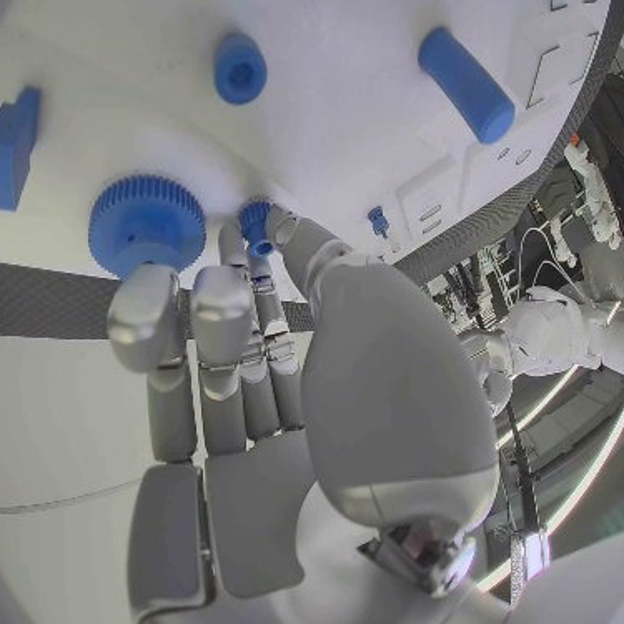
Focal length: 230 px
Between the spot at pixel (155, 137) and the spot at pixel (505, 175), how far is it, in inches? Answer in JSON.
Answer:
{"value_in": 12.4}
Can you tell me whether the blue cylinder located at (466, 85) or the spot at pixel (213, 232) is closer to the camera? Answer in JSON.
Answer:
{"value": "blue cylinder located at (466, 85)"}
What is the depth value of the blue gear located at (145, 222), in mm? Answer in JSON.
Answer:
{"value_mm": 79}
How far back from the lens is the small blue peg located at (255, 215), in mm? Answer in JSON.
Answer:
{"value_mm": 118}
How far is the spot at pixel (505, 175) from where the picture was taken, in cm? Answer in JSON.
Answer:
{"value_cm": 18.3}
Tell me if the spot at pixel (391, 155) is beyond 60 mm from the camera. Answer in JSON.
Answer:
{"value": true}
